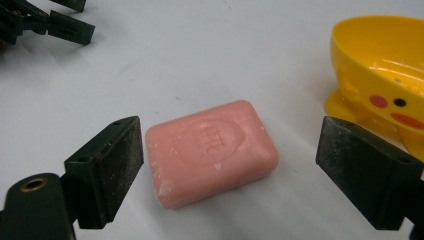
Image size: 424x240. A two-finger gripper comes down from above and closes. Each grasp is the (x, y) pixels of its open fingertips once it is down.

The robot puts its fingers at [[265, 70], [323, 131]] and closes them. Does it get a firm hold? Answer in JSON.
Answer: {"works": false, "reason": "misses"}

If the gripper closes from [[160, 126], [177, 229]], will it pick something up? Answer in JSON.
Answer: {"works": true}

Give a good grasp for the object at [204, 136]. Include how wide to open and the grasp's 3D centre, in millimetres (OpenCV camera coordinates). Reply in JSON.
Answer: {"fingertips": [[226, 101], [266, 210]], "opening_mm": 87, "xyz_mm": [23, 20, 154]}

